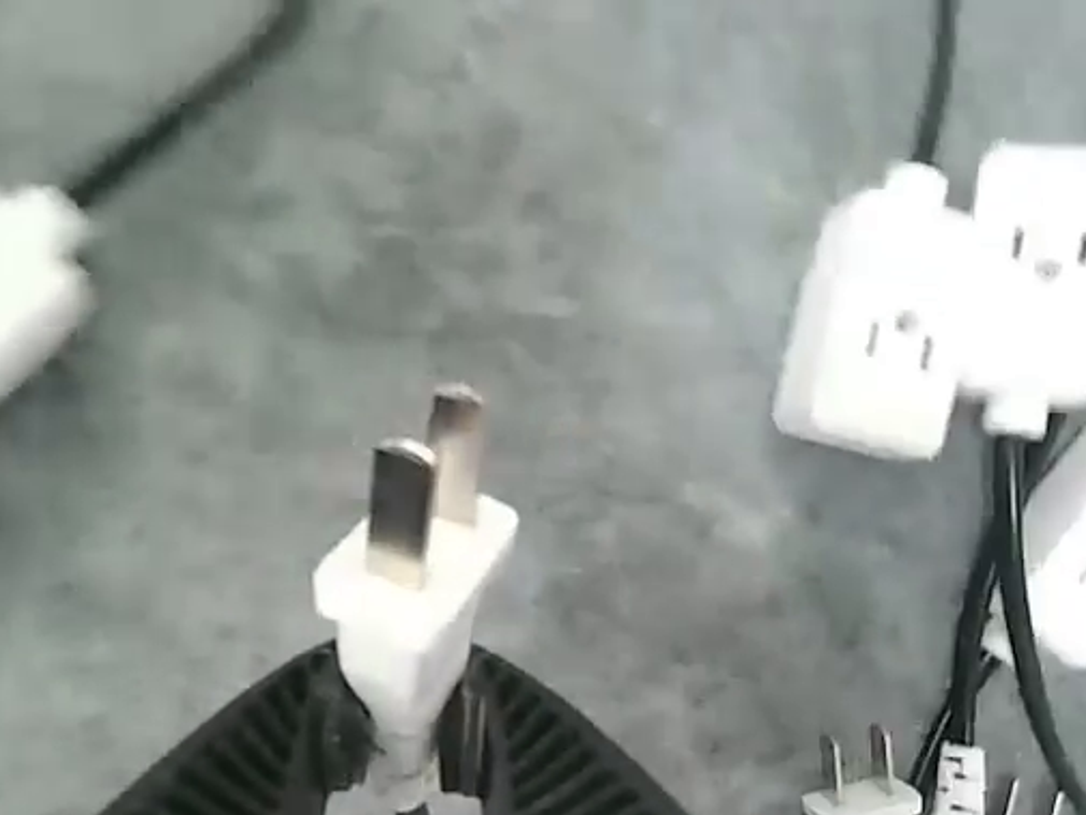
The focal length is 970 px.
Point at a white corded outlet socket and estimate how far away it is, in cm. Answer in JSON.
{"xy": [1061, 209], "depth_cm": 19.0}
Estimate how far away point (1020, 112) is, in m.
0.21
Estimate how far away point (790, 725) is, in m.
0.22
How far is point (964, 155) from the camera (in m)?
0.21
